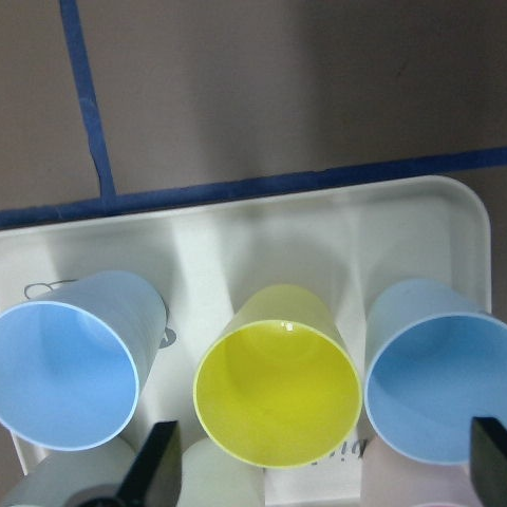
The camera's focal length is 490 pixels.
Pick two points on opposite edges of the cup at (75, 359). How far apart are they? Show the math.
Actual size ~ 7.2 cm
Endpoints: (48, 293), (109, 438)
Size in the image = sqrt((109 - 48)**2 + (438 - 293)**2) = 157 px
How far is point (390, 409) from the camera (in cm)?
23.4
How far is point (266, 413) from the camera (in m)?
0.251
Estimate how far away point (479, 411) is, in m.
0.232
